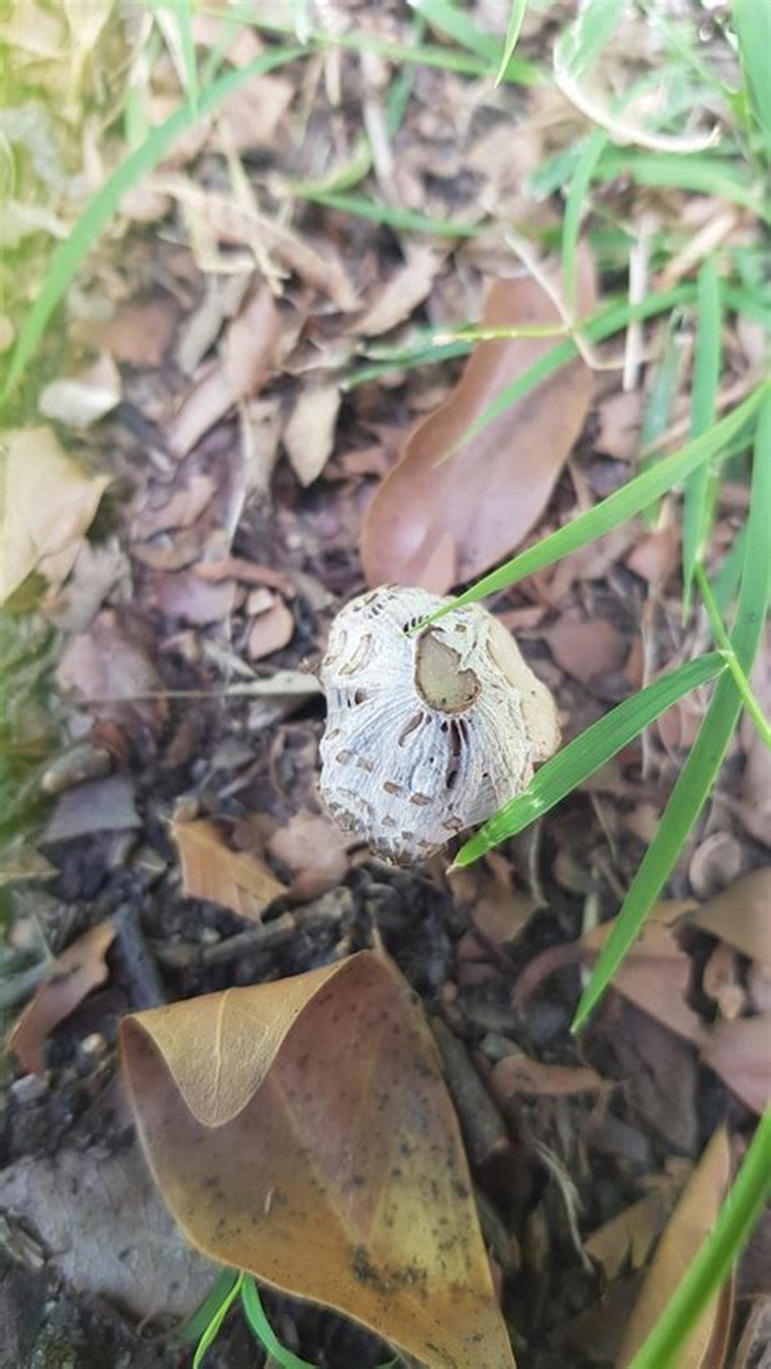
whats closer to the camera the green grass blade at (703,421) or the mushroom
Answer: The mushroom
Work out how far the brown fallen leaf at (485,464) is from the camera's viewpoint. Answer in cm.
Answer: 31 centimetres
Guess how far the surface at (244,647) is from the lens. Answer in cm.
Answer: 31 centimetres
